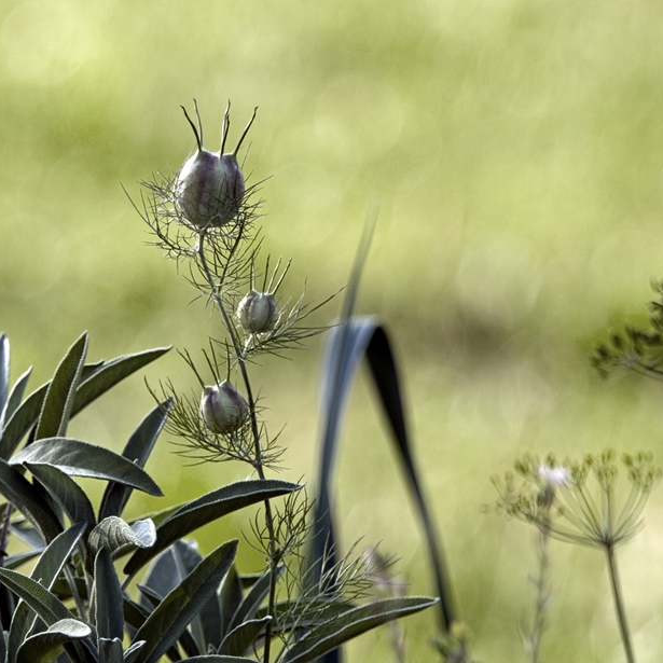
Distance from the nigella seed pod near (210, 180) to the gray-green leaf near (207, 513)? roughly 110 millimeters
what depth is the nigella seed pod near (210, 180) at roughly 501 millimeters
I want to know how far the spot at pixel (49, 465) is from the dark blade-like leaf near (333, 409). roughly 171 millimeters
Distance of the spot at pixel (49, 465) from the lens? roughly 505 millimeters
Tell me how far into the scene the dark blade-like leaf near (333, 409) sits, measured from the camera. roughly 651 millimeters
